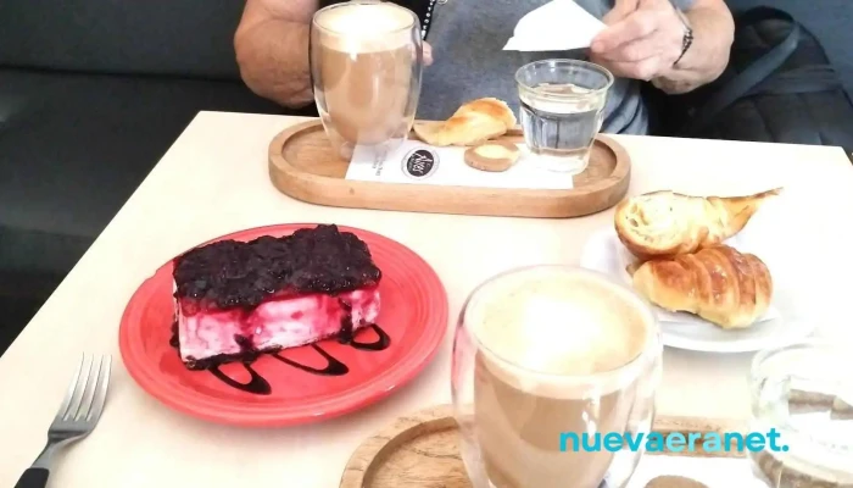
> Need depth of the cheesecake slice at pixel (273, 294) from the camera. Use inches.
30.0 in
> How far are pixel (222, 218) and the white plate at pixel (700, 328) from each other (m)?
0.362 m
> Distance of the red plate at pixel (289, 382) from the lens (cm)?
75.8 cm
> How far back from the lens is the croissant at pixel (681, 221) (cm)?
83.9 cm
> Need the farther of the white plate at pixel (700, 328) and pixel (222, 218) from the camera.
pixel (222, 218)
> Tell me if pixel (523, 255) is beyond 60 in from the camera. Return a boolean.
false
